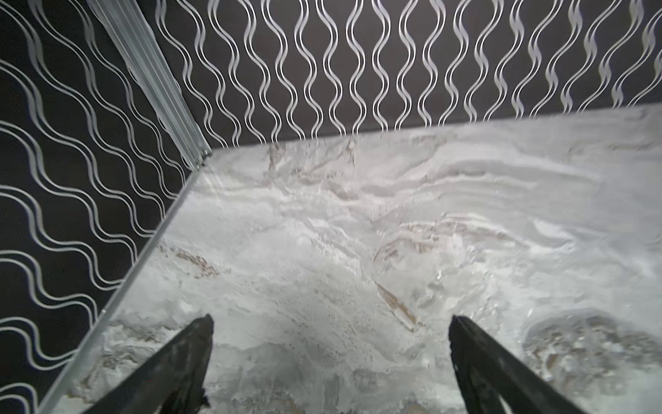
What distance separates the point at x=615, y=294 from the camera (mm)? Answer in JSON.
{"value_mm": 213}

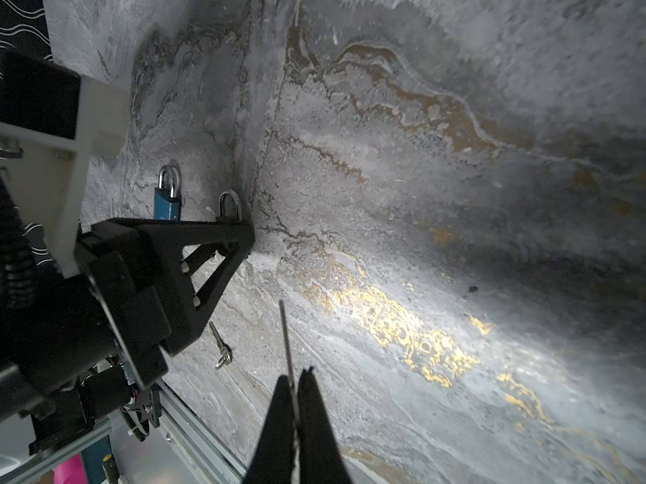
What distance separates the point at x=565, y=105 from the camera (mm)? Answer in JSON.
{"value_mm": 98}

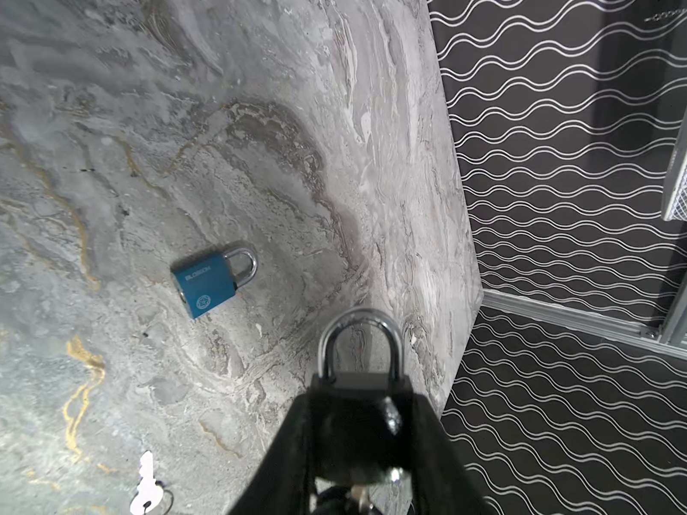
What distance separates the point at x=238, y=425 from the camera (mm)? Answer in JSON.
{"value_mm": 281}

